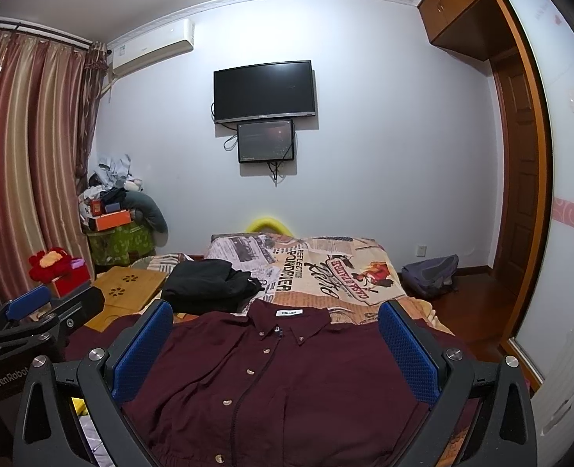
How far from the camera would you say pixel [343, 59] is in m? Answer in a sentence. -> Measured from the camera, pixel [343, 59] is 1.42 m away.
In this picture, how far from the camera is pixel [395, 417] in m? Answer in a sentence. -> Pixel [395, 417] has a depth from the camera of 0.23 m.
From this vantage point, how far off is pixel [122, 241] in m? Answer in a sentence. -> Along the camera's viewing axis, pixel [122, 241] is 1.44 m out.
What's the camera depth reading for pixel [377, 212] in m? Answer in a sentence. -> In this image, the depth of pixel [377, 212] is roughly 1.71 m.
Roughly how far is pixel [204, 378] from pixel [122, 241] in the actual scene in m? Answer in a sentence. -> Between pixel [204, 378] and pixel [122, 241], the distance is 1.53 m.
